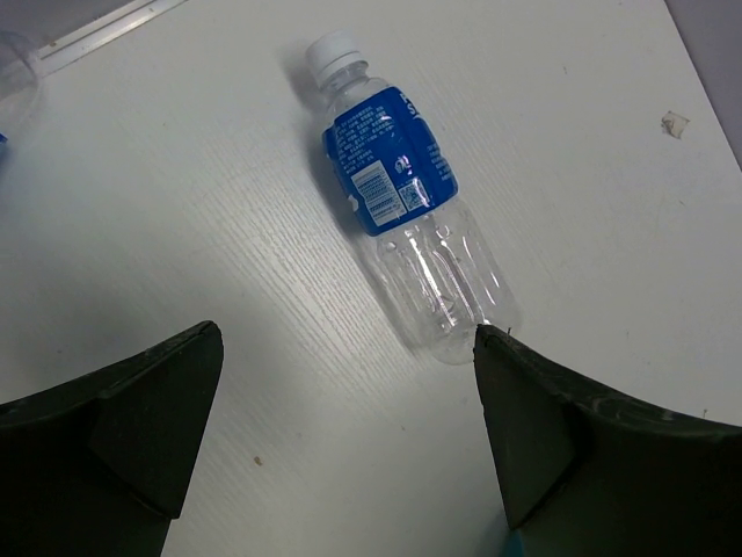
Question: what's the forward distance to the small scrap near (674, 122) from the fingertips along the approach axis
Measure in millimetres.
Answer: 280 millimetres

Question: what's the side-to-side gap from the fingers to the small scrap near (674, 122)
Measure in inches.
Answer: right 10.9 inches

